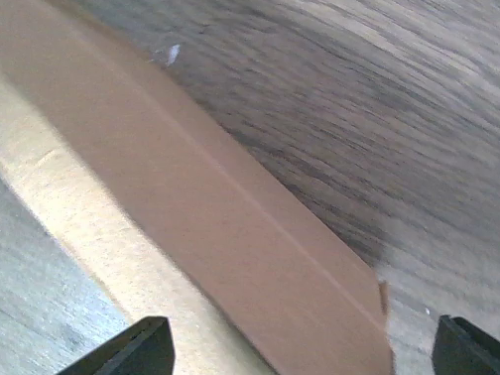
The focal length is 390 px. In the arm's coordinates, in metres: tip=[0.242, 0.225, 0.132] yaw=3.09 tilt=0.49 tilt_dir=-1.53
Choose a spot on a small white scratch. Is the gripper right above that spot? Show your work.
Small white scratch: pixel (175, 49)
Spot straight below the gripper: (314, 274)
Gap right in the image ≈ -0.080 m
Gap up in the image ≈ 0.128 m
Image right, in the arm's axes = (cos(yaw), sin(yaw)) = (cos(3.09), sin(3.09)) = (-0.999, 0.052)
Image up, in the arm's axes = (-sin(yaw), cos(yaw)) = (-0.052, -0.999)
Move = gap right * image right + gap up * image up = -0.080 * (-0.999, 0.052) + 0.128 * (-0.052, -0.999) = (0.073, -0.132) m
Goal = tip + move = (0.242, 0.225) + (0.073, -0.132) = (0.315, 0.093) m
Length of the move = sqrt(0.073^2 + (-0.132)^2) = 0.151 m
Lined up (within 0.02 m)? 0.151 >= 0.02, so no
